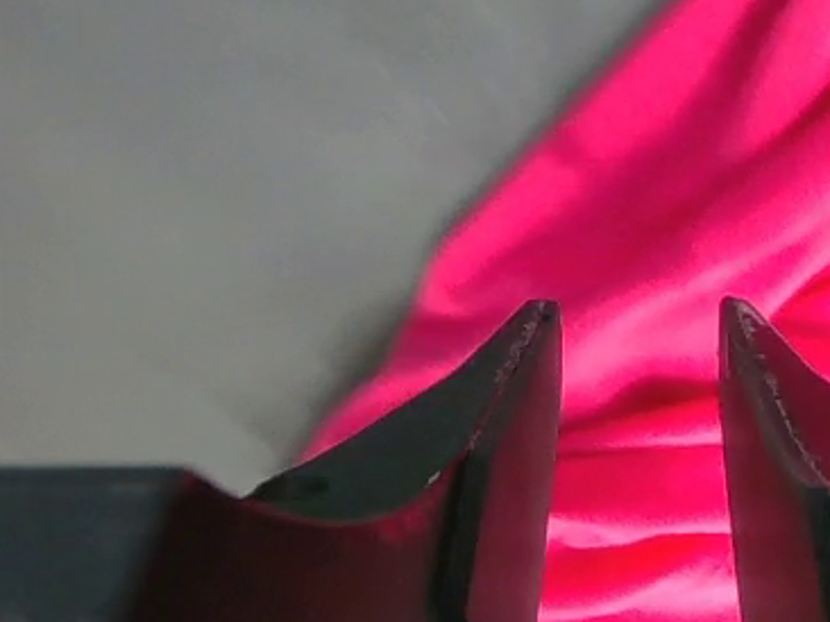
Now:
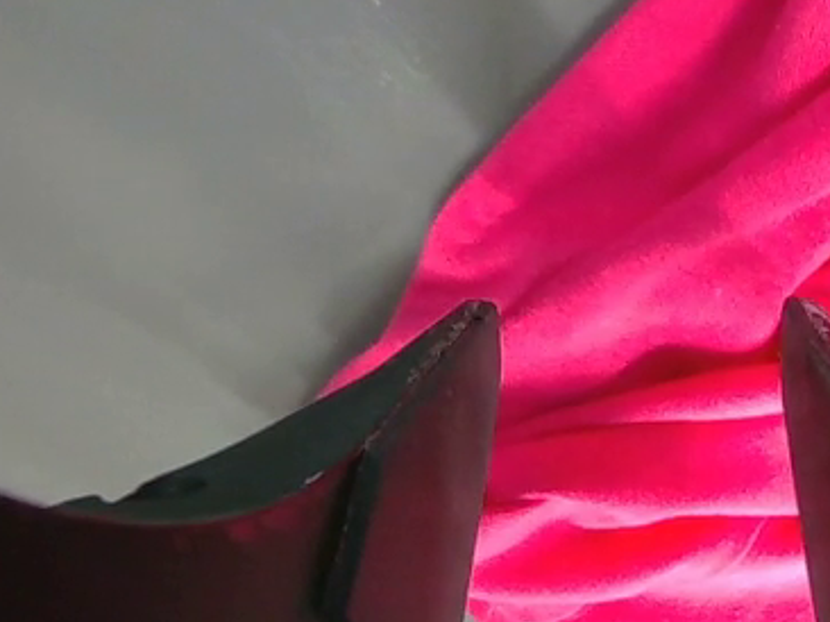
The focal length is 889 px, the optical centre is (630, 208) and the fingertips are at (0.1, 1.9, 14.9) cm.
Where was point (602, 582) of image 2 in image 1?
[591, 598]
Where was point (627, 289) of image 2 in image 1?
[612, 324]
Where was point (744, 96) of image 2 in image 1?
[714, 150]
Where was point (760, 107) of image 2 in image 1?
[729, 161]
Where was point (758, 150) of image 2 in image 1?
[728, 199]
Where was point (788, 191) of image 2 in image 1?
[755, 235]
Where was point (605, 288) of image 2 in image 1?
[594, 322]
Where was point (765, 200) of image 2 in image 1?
[735, 243]
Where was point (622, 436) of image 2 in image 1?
[610, 461]
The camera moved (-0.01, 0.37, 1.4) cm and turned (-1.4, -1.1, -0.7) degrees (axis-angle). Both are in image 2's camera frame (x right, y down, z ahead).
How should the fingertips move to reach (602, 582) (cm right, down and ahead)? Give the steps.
Match in image 1: (591, 598)
Lens distortion: small
Corrected for the turn = (591, 598) rotated by (1.4, 1.1, 0.7) degrees = (604, 572)
Shift in y = 572 - 582 = -10 px
Pixels from centre = 572 - 208 = 364 px
Depth = (focal length × move down - pixels from centre × move ahead) / shift = (889 × 0.37 - 364 × 1.4) / (-10) = (328.93 - 509.6) / (-10) = -180.67 / (-10) = 18.1 cm
Right of the camera = (x - centre x) × depth / focal length = (602 - 630) × 18.1 / 889 = -0.6 cm
Down from the camera = (y - centre y) × depth / focal length = (582 - 208) × 18.1 / 889 = 7.6 cm
From the fingertips = (right, down, depth) - fingertips = (-0.6, 7.6, 18.1) - (0.1, 1.9, 14.9) = (-0.7, 5.7, 3.2) cm
Between the fingers? no
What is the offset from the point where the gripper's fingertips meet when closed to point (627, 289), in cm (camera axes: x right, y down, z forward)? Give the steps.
Match in image 1: (612, 324)
Lens distortion: small
Corrected for the turn = (612, 324) rotated by (1.4, 1.1, 0.7) degrees = (628, 302)
Shift in y = 302 - 289 = 13 px
Pixels from centre = 302 - 208 = 94 px
Depth = (focal length × move down - pixels from centre × move ahead) / shift = (889 × 0.37 - 94 × 1.4) / 13 = (328.93 - 131.6) / 13 = 197.33 / 13 = 15.2 cm
Right of the camera = (x - centre x) × depth / focal length = (627 - 630) × 15.2 / 889 = -0.1 cm
Down from the camera = (y - centre y) × depth / focal length = (289 - 208) × 15.2 / 889 = 1.4 cm
From the fingertips = (right, down, depth) - fingertips = (-0.1, 1.4, 15.2) - (0.1, 1.9, 14.9) = (-0.2, -0.5, 0.3) cm
Between the fingers? maybe
